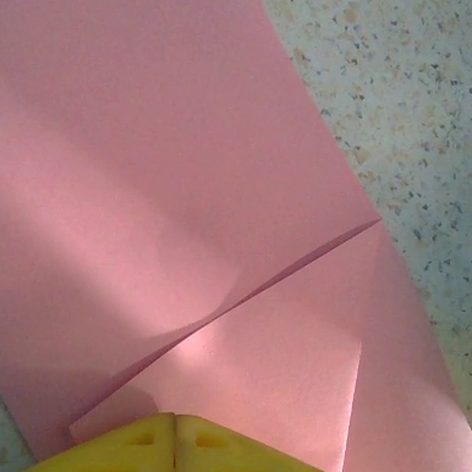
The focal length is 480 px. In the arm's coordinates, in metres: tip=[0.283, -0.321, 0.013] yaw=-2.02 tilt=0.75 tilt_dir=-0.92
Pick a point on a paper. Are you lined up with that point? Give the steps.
Paper: pixel (109, 162)
Going straight down, the gripper lands at: (168, 440)
Gap right in the image ≈ -0.015 m
Gap up in the image ≈ 0.056 m
Image right, in the arm's axes = (cos(yaw), sin(yaw)) = (cos(-2.02), sin(-2.02)) = (-0.434, -0.901)
Image up, in the arm's axes = (-sin(yaw), cos(yaw)) = (0.901, -0.434)
Move = gap right · image right + gap up · image up = -0.015 · (-0.434, -0.901) + 0.056 · (0.901, -0.434) = (0.057, -0.011) m
Goal = tip + move = (0.283, -0.321) + (0.057, -0.011) = (0.340, -0.332) m
Distance to move = √(0.057² + (-0.011)²) = 0.058 m
Lined up (within 0.02 m)? 0.058 ≥ 0.02, so no
